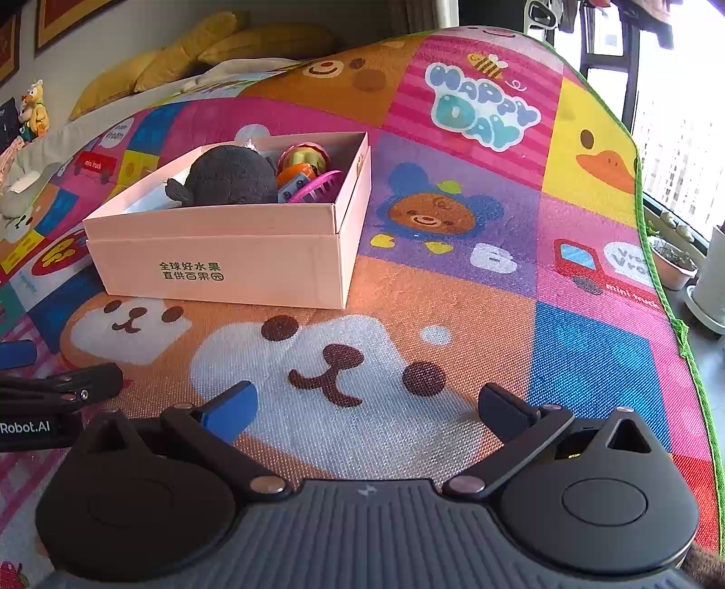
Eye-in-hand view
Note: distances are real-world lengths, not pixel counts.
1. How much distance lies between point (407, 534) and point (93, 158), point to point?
I'd say 66.6cm.
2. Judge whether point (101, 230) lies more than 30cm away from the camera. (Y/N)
N
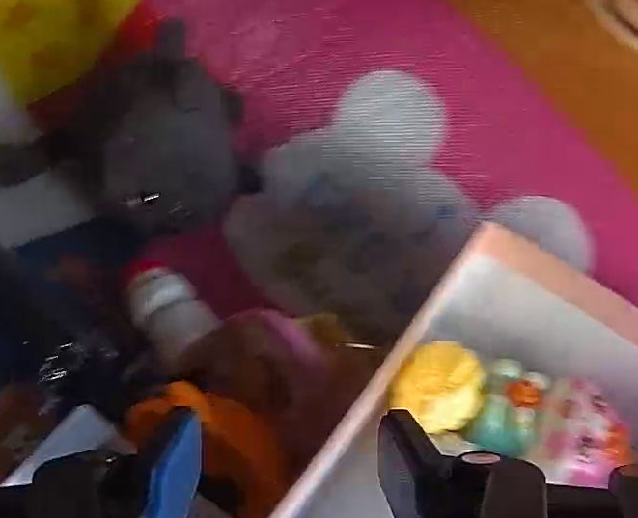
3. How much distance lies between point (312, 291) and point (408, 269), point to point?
I'd say 4.4cm.
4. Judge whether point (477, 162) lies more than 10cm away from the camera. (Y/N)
Y
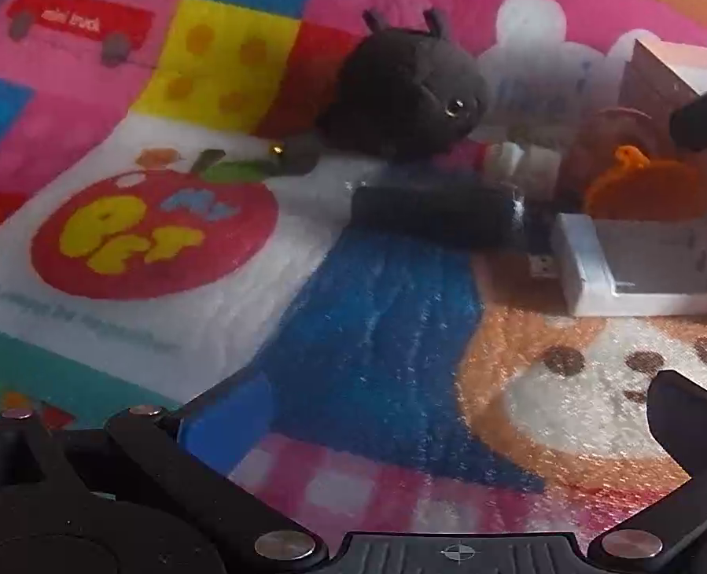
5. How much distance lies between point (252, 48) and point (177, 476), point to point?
I'd say 35.0cm.
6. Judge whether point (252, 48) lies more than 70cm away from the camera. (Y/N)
N
